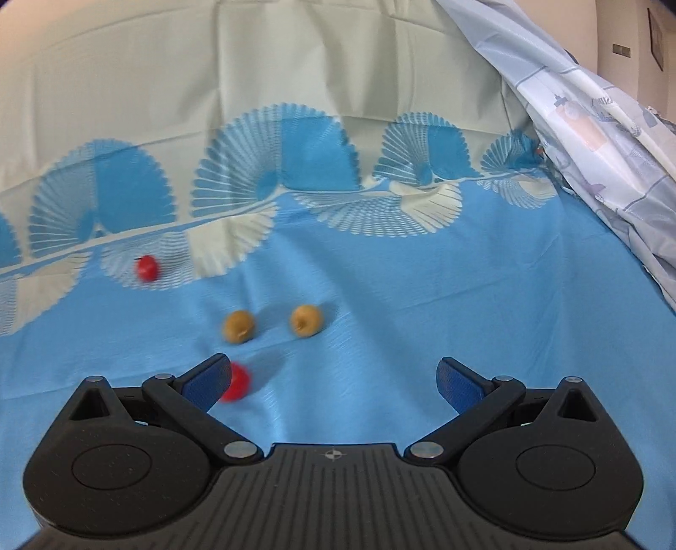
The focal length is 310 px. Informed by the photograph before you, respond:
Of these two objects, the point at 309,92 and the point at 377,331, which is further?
the point at 309,92

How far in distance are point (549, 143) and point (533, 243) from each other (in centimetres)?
38.5

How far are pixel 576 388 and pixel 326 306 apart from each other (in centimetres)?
22.4

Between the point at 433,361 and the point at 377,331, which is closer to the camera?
the point at 433,361

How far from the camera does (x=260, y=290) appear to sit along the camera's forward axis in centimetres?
30.4

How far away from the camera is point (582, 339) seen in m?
0.228

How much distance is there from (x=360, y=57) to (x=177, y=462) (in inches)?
21.48

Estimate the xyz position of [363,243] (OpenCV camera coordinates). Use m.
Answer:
(0.033, -0.047, 0.364)

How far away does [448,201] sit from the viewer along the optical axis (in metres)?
0.446

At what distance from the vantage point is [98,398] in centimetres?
7.1

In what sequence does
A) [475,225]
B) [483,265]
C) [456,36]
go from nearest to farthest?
[483,265], [475,225], [456,36]

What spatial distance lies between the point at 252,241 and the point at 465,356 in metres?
0.263

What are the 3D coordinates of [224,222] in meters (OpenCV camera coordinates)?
(-0.136, -0.076, 0.370)

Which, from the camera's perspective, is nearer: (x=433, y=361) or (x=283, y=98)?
(x=433, y=361)

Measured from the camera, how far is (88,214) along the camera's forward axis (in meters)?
0.358

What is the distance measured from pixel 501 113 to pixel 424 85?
0.728ft

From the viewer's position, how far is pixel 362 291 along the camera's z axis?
0.297 meters

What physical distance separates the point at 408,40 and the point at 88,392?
24.98 inches

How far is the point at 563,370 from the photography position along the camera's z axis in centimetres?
20.7

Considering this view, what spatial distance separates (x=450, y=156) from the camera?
0.560 meters

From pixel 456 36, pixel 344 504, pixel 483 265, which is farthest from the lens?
pixel 456 36

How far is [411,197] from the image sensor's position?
0.444 metres

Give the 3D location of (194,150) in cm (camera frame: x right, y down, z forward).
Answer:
(-20.1, -19.2, 39.5)
